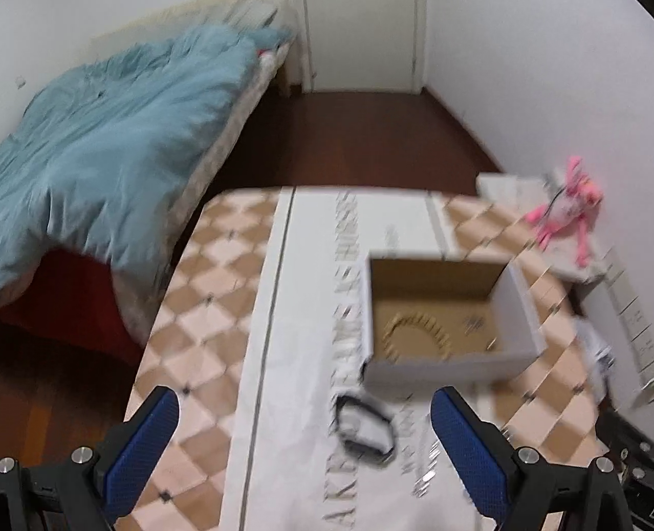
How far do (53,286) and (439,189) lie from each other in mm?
1396

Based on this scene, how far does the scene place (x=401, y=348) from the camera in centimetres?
32.9

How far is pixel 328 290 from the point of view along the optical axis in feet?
1.264

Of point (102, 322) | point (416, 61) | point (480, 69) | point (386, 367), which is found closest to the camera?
point (386, 367)

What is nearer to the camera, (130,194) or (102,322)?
(130,194)

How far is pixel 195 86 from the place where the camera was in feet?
2.226

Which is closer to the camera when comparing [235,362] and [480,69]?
[235,362]

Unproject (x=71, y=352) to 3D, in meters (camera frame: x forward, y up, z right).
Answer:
(0.777, -0.275, -0.870)

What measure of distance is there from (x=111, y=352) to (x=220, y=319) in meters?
0.407

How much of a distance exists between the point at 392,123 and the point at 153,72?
4.543 ft

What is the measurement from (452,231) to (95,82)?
80.73 inches

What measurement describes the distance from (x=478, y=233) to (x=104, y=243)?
0.560 metres

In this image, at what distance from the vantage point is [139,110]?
2.105 ft

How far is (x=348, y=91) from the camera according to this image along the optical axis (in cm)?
222.2

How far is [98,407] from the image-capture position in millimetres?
669

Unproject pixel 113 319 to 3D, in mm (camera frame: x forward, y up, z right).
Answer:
(465, -90, -384)

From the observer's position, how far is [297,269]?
0.407m

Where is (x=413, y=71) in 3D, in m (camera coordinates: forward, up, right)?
(2.072, 1.541, 0.698)

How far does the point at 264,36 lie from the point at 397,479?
2.047 meters

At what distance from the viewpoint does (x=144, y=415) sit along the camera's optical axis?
77mm

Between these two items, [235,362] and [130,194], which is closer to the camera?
[235,362]

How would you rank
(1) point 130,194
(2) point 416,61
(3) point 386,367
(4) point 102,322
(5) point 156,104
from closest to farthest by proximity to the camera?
(3) point 386,367
(1) point 130,194
(4) point 102,322
(5) point 156,104
(2) point 416,61

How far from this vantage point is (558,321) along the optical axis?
0.344 m
